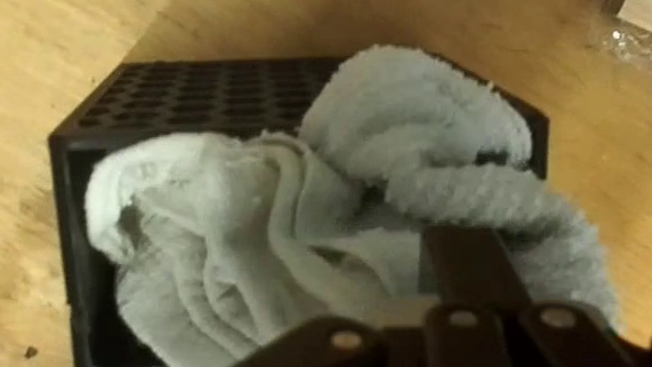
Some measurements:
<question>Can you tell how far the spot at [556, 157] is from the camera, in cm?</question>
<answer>It's roughly 37 centimeters from the lens.</answer>
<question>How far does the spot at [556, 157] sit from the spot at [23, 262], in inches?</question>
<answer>It's about 9 inches.</answer>
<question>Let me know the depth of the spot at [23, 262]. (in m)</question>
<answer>It's about 0.36 meters away.</answer>
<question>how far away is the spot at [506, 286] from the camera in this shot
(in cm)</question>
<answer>Close to 14 centimeters.</answer>
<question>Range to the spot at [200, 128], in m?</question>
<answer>Approximately 0.22 meters.</answer>
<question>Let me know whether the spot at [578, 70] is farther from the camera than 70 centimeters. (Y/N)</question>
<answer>N</answer>
